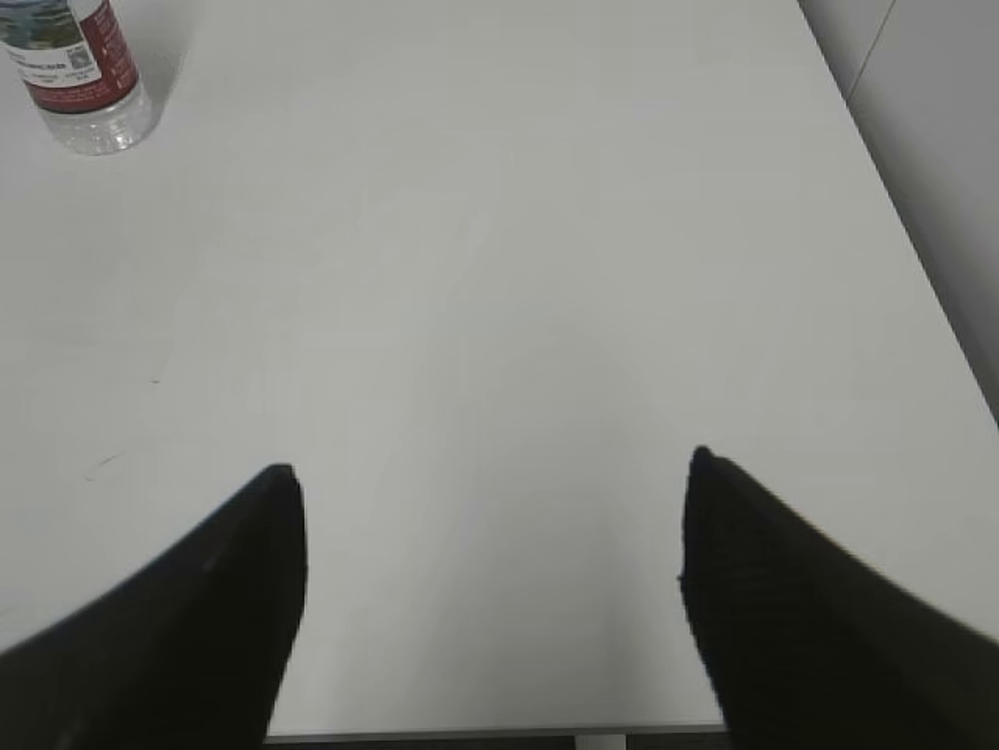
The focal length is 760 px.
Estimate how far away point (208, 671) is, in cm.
8.3
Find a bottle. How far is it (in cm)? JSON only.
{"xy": [67, 47], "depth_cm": 38.2}
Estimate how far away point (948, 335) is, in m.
0.390
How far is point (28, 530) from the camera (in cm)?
31.5
